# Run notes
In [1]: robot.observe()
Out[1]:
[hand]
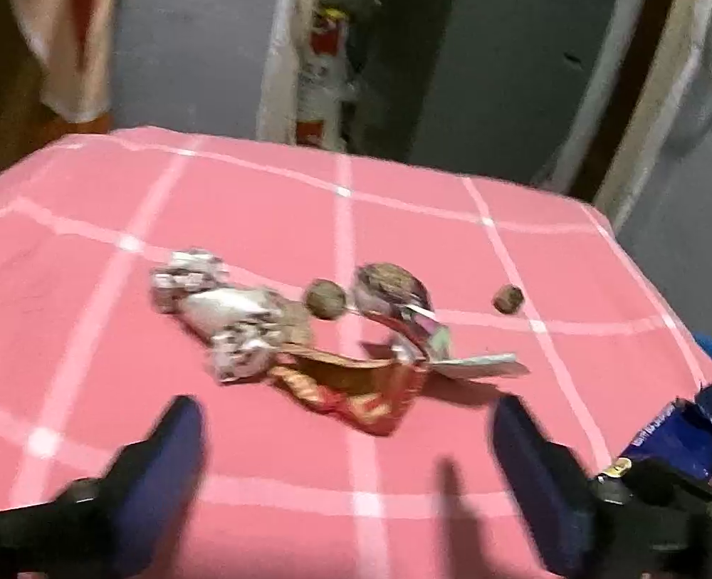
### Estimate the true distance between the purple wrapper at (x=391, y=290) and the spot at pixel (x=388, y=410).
6.8cm

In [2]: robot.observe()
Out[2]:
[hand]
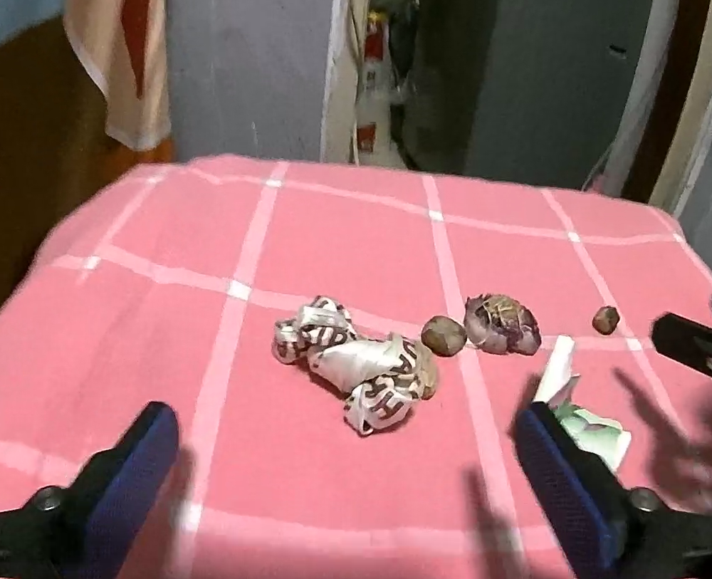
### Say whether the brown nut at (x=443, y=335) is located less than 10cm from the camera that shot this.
No

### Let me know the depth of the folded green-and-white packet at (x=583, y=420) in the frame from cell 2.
16.5cm

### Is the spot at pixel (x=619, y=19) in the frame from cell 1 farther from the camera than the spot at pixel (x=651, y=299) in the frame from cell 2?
Yes

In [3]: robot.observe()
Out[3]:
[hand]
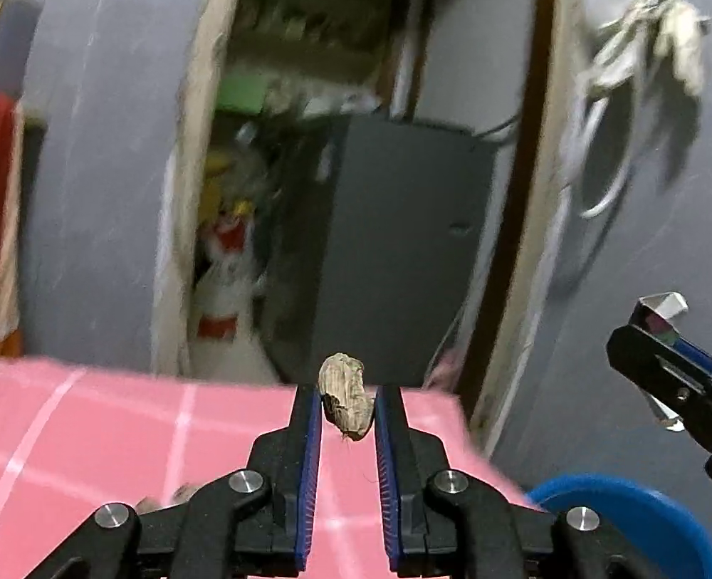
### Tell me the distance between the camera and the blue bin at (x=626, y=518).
41.8cm

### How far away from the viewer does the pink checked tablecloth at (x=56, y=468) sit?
21.6cm

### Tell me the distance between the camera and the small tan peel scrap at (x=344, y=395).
11.8cm

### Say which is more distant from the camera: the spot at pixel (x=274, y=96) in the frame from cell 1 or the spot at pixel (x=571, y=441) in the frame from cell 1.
The spot at pixel (x=274, y=96) in the frame from cell 1

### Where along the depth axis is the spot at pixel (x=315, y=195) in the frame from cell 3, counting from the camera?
118.1cm

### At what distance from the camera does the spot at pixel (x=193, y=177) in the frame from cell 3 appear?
61.8cm

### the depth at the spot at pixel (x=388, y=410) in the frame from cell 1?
14.6cm

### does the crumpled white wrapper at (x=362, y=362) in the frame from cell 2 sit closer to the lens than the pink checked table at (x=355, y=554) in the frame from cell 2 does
No

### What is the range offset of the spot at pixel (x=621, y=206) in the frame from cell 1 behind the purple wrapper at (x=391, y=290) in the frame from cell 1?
61.5cm

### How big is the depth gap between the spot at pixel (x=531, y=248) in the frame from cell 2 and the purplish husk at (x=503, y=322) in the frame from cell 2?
7.6cm

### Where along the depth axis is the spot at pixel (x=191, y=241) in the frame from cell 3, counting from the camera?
66.0cm

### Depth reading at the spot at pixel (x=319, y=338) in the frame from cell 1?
18.5cm

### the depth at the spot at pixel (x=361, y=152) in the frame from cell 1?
139.6cm

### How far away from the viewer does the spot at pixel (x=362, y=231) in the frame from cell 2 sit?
25.1cm

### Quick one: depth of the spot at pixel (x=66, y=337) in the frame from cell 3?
59.4cm

